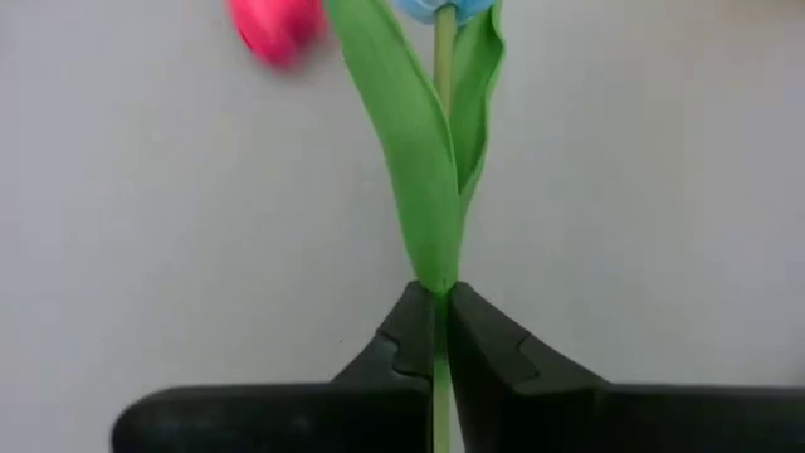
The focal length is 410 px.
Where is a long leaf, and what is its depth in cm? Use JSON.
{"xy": [393, 81], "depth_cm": 9.8}
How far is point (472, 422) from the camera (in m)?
0.078
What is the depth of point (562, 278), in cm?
13.8
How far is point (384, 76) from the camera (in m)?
0.099
